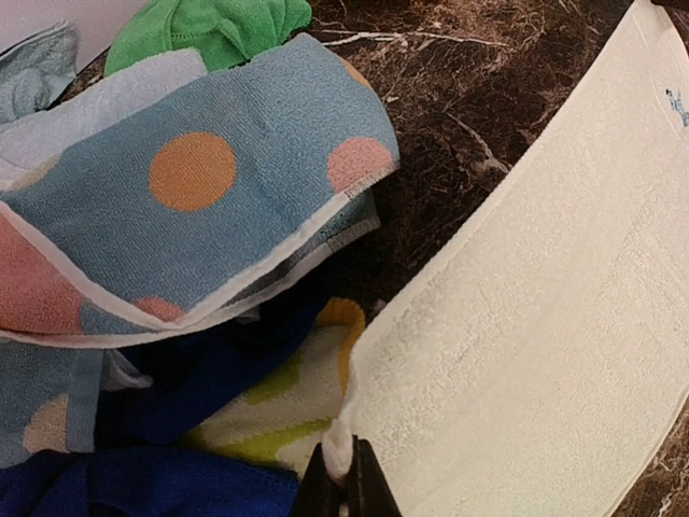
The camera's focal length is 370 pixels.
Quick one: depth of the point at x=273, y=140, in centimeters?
17.6 cm
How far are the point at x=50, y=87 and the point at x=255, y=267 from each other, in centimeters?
29.8 cm
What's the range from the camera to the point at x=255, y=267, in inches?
6.0 in
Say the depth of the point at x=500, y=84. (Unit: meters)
0.241 m
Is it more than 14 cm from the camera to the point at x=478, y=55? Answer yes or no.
Yes
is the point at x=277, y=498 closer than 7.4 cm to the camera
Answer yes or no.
No
